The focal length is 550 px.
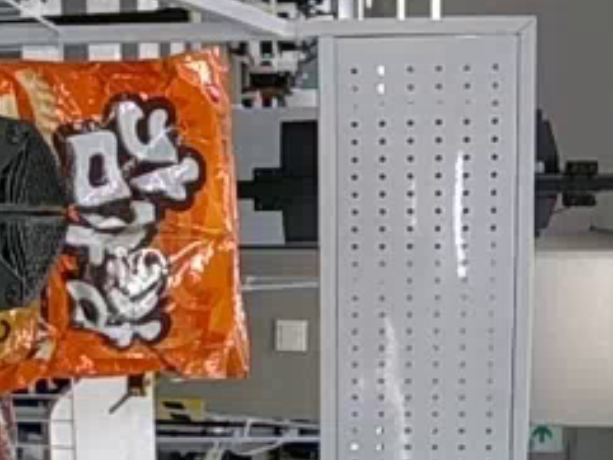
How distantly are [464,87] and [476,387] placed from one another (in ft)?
0.904

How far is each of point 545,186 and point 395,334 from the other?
1031 millimetres

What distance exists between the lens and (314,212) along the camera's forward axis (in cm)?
147.3

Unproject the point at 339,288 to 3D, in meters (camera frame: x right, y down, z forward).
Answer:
(0.029, 0.053, 0.514)

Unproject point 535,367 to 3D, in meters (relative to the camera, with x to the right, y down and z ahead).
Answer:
(0.875, 0.528, 2.231)

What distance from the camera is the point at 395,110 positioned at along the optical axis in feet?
1.628

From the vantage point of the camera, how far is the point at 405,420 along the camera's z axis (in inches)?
21.04

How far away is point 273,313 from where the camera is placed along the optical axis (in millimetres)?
2225

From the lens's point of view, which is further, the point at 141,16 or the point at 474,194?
the point at 141,16

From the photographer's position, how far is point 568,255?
85.85 inches

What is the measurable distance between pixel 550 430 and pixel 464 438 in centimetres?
304.3

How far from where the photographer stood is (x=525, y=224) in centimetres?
51.2

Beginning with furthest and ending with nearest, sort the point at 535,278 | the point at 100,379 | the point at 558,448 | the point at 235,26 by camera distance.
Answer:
the point at 558,448 → the point at 535,278 → the point at 100,379 → the point at 235,26

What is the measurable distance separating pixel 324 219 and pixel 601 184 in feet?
3.698

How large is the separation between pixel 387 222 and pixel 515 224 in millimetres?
114

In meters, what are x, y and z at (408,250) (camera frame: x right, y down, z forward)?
(0.091, 0.018, 0.512)

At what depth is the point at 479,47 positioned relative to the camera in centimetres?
49.0

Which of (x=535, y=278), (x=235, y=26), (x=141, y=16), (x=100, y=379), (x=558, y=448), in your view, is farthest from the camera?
(x=558, y=448)

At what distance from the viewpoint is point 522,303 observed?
521 mm

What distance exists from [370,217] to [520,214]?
0.133m

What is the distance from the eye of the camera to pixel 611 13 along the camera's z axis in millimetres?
2749
